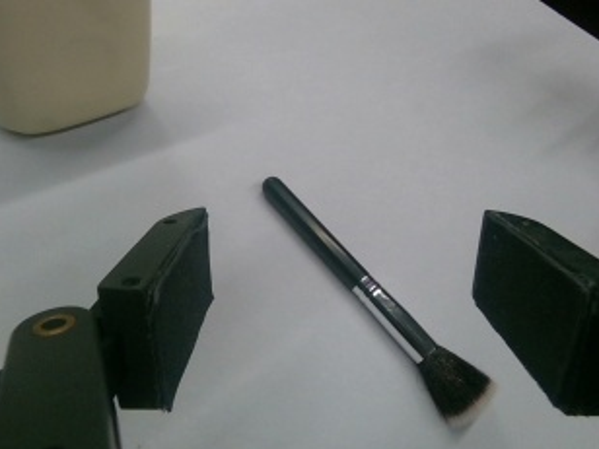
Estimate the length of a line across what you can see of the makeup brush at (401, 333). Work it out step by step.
Physical span: about 14.3 cm
Edge pixels: (267, 199), (479, 410)
Apparent span = sqrt((479 - 267)^2 + (410 - 199)^2) = 299 px
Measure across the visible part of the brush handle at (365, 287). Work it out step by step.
Physical span: about 11.9 cm
Edge pixels: (266, 180), (427, 354)
Apparent span = sqrt((427 - 266)^2 + (354 - 180)^2) = 237 px
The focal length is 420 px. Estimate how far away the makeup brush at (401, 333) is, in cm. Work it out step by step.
Distance = focal length * physical span / apparent span = 420 * 14.3 / 299 = 20.1 cm
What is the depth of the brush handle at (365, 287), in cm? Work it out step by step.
Distance = focal length * physical span / apparent span = 420 * 11.9 / 237 = 21.1 cm
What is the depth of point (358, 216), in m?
0.24
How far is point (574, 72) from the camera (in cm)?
43.0
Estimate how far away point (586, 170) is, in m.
0.34
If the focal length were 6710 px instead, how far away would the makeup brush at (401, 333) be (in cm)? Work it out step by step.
Distance = focal length * physical span / apparent span = 6710 * 14.3 / 299 = 320.9 cm
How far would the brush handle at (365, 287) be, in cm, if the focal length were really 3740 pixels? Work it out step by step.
Distance = focal length * physical span / apparent span = 3740 * 11.9 / 237 = 187.8 cm
